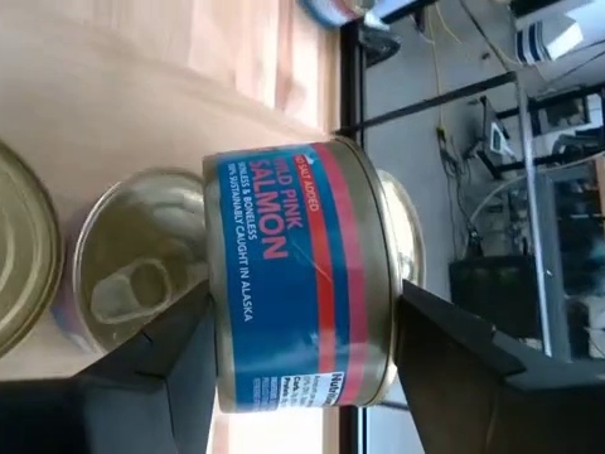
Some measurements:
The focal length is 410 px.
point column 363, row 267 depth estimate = 9.5 cm.
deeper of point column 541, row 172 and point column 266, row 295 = Point column 541, row 172.
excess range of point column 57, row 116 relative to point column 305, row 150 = 6.3 cm.
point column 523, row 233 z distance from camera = 295.5 cm.
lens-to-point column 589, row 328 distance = 258.8 cm.
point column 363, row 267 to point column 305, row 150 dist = 3.6 cm.
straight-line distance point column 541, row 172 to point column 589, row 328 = 108.1 cm.
